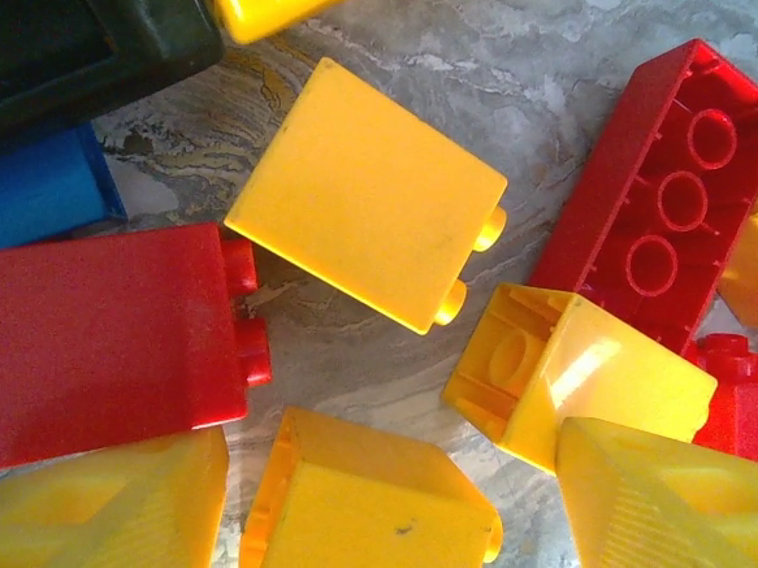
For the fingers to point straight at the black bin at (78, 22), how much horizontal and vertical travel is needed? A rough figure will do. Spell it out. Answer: left by four centimetres and up by seven centimetres
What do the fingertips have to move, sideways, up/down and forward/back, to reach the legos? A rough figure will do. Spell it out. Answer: left by zero centimetres, up by five centimetres and forward by one centimetre
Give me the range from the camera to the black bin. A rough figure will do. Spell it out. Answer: seven centimetres
